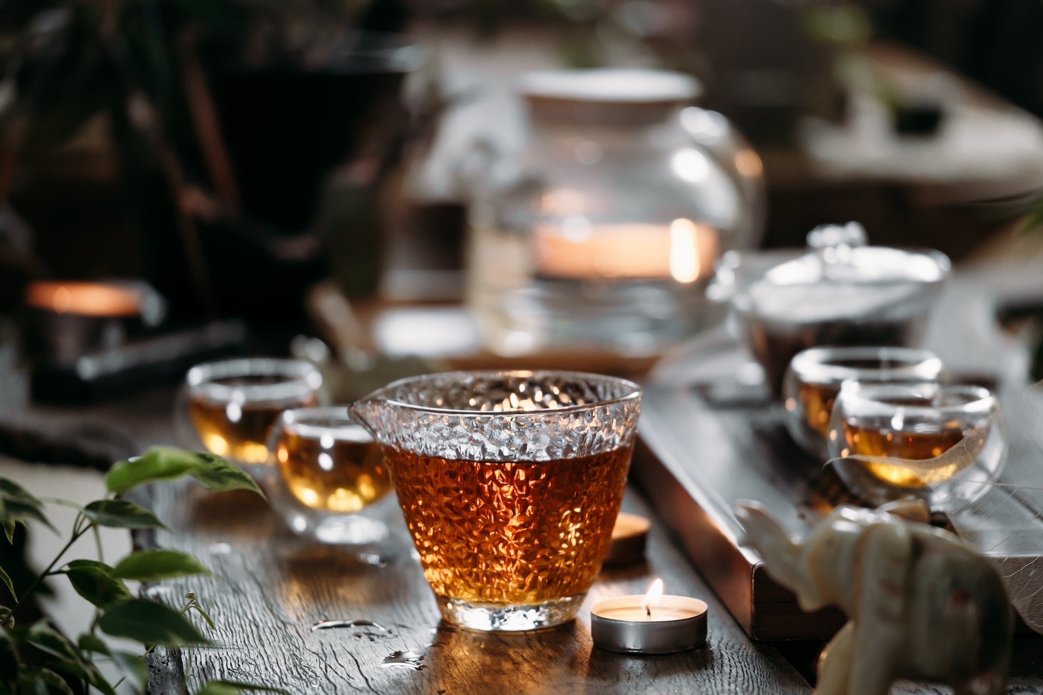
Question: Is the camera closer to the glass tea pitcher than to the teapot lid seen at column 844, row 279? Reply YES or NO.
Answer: NO

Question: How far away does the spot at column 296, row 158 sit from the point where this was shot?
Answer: 1016 millimetres

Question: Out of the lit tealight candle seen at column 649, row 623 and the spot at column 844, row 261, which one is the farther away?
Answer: the spot at column 844, row 261

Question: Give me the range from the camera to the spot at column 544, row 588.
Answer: 581 millimetres

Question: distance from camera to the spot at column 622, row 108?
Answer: 966 millimetres

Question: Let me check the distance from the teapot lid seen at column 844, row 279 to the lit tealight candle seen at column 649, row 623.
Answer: 263 millimetres

